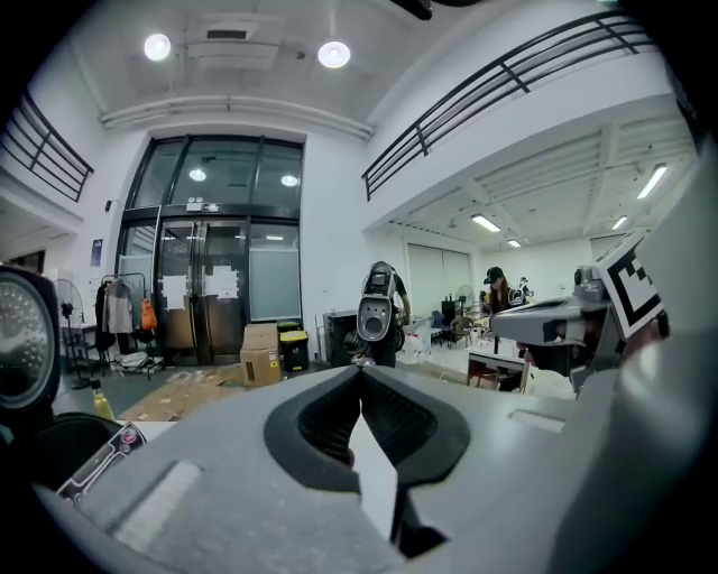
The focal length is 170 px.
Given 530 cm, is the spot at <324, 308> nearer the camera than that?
Yes
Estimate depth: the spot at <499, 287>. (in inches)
Looks like 56.4 in.
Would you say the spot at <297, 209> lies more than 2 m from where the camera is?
Yes
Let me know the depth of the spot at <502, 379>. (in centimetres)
Maybe 129.4 cm.
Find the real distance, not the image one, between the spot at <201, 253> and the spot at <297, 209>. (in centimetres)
Straight line: 187.4 cm.
